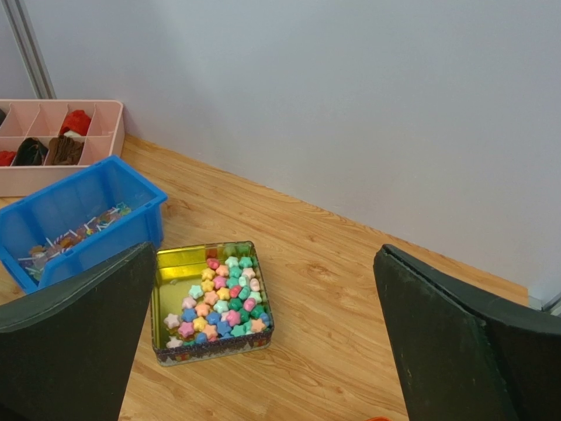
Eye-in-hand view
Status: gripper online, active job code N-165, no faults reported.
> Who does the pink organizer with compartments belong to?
The photo can't tell me that.
> Depth check: is point (140, 77) in front of the tin located at (181, 268) from the camera's point of view? Format: JSON
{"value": false}
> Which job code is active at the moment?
The active job code is N-165.
> Which of these is closer to the viewer: point (544, 176) or point (480, 337)? Format: JSON
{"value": "point (480, 337)"}
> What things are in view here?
I can see a pink divided organizer, a blue plastic bin with wrapped items in it, a gold-coloured tin of colourful star-shaped pieces, a wooden surface and a plain pale wall.
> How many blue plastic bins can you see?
There is one blue plastic bin.
> How big is the depth gap between point (125, 156) and the candies located at (222, 294)? Give it in m. Format: JSON
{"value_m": 0.232}
